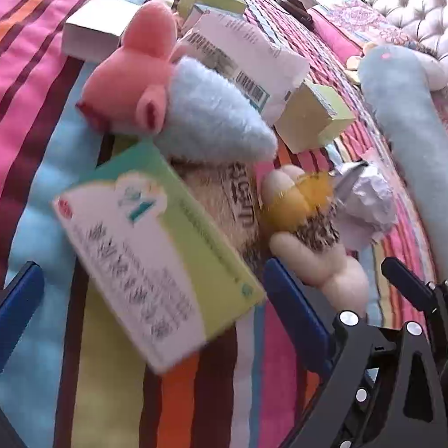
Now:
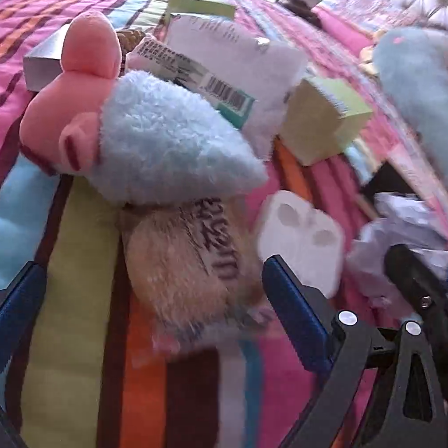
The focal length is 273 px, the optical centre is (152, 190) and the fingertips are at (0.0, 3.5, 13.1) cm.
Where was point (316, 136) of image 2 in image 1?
[303, 130]
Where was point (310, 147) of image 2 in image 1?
[298, 139]
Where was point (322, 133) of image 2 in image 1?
[309, 129]
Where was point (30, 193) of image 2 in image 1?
[79, 146]
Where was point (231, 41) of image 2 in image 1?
[250, 42]
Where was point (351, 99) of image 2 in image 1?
[338, 104]
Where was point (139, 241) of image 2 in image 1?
[187, 191]
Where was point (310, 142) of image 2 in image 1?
[298, 134]
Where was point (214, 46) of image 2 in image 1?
[239, 45]
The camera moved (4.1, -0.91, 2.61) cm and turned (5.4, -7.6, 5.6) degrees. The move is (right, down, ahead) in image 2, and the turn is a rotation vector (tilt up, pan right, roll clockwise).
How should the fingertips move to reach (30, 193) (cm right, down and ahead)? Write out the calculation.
Same point in image 1: (79, 146)
Lens distortion: small
Corrected for the turn = (79, 146) rotated by (-5.4, 7.6, -5.6) degrees = (115, 178)
Parallax in x = 115 - 30 = 85 px
Pixels from centre = 115 - 152 = -37 px
Depth = (focal length · move right - pixels from centre · move ahead) / parallax = (273 · 4.1 - (-37) · 2.61) / 85 = (1119.3 - (-96.57)) / 85 = 1215.87 / 85 = 14.3 cm
Right of the camera ≈ -6.9 cm
Down from the camera ≈ 0.2 cm
Offset = (right, down, depth) - fingertips = (-6.9, 0.2, 14.3) - (0.0, 3.5, 13.1) = (-6.9, -3.3, 1.2) cm
Would the fingertips close on that exact spot? no
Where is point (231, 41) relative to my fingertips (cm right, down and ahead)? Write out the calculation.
Same point in image 1: (250, 42)
Lens distortion: too large to triangulate
Depth by eye ≈ 17.3 cm
Right of the camera ≈ 5.8 cm
Down from the camera ≈ -10.9 cm
Offset = (right, down, depth) - fingertips = (5.8, -10.9, 17.3) - (0.0, 3.5, 13.1) = (5.8, -14.4, 4.2) cm
Would the fingertips close on that exact spot? no
